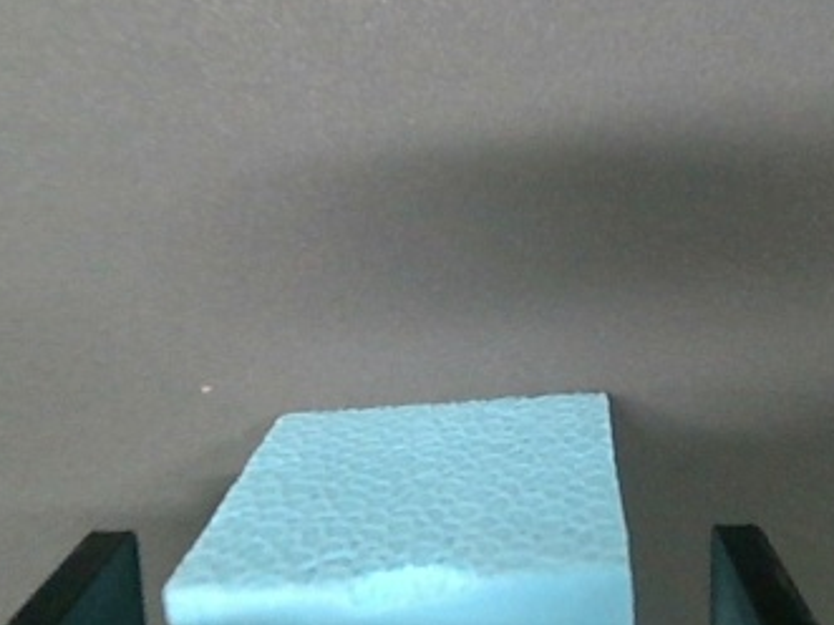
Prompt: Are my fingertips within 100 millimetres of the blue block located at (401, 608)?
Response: yes

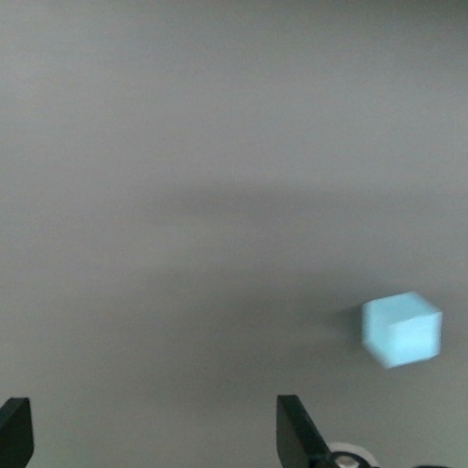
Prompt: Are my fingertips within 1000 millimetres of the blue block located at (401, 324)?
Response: yes

